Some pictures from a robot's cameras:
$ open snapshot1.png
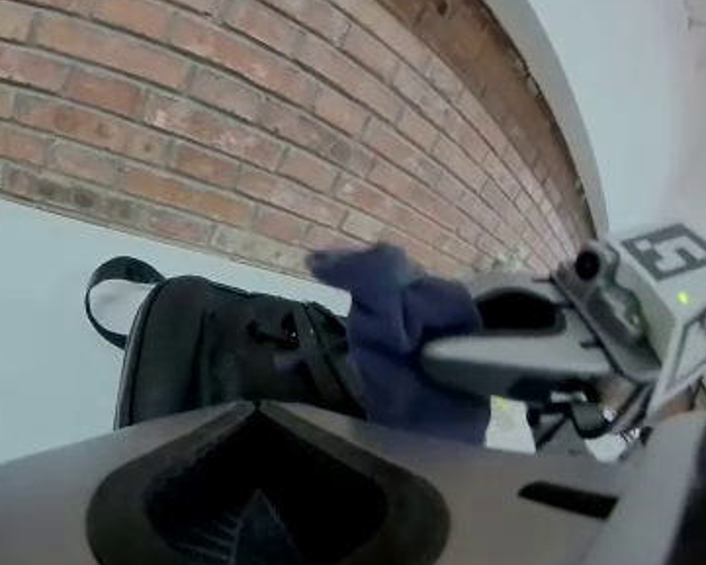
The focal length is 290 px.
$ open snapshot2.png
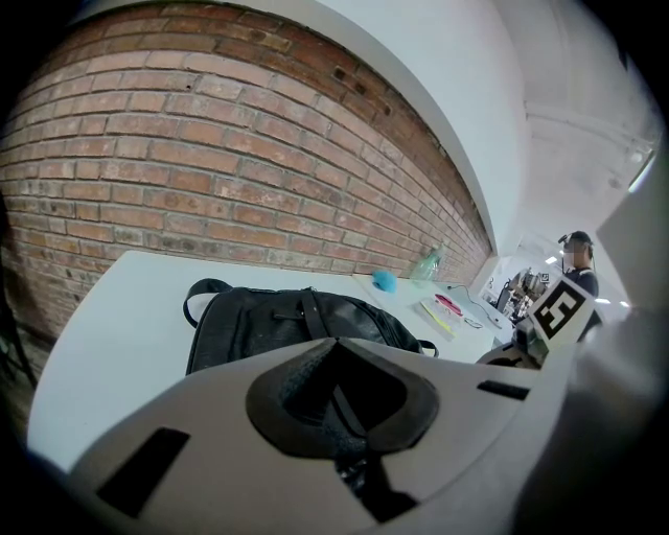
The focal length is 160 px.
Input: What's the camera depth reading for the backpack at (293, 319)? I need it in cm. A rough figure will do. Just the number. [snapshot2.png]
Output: 20
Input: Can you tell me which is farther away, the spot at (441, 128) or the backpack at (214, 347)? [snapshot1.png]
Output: spot at (441, 128)
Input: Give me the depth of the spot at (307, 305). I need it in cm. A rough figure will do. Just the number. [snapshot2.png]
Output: 22
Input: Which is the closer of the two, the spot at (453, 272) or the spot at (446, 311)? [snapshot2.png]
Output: spot at (446, 311)
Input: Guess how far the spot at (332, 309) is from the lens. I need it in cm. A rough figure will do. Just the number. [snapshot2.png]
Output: 24
